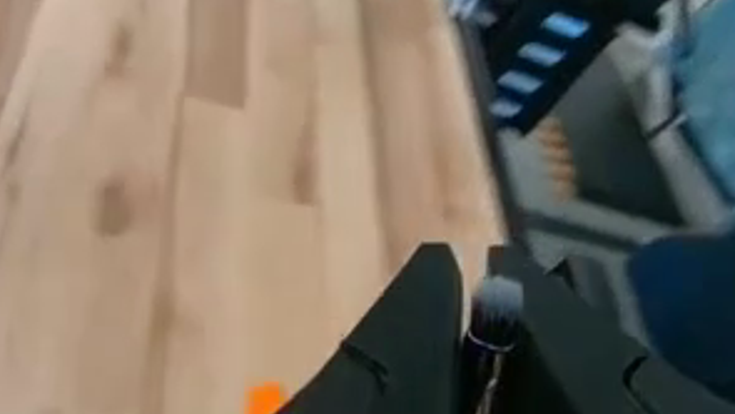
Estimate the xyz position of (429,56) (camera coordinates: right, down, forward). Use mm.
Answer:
(51, -124, 656)

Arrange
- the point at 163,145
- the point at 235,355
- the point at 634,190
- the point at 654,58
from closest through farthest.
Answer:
the point at 235,355, the point at 163,145, the point at 634,190, the point at 654,58

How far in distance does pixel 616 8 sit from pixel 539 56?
9.7cm

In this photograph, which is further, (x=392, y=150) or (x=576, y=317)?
(x=392, y=150)

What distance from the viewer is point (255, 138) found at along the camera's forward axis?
1.655 ft

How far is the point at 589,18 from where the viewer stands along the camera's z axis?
0.858 meters

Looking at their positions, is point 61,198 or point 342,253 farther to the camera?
point 342,253

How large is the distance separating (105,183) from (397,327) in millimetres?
379

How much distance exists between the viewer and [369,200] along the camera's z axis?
1.691 ft

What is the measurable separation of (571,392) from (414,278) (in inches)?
1.18

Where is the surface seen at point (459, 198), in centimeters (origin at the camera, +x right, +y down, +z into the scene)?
(6.4, -0.7, 55.8)

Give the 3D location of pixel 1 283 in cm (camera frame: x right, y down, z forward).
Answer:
(-16.5, 3.4, 37.1)

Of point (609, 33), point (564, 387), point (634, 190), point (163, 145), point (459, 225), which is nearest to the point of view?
point (564, 387)

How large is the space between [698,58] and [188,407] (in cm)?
261.3

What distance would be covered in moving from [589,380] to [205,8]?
530 millimetres

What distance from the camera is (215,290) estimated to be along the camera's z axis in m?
0.421

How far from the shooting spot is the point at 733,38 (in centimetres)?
248.4

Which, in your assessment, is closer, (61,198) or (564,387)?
(564,387)

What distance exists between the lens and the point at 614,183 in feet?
7.763

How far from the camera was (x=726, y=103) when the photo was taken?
2435 millimetres

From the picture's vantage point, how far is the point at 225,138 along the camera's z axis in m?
0.492

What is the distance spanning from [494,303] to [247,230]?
14.81 inches

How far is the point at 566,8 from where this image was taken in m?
0.847
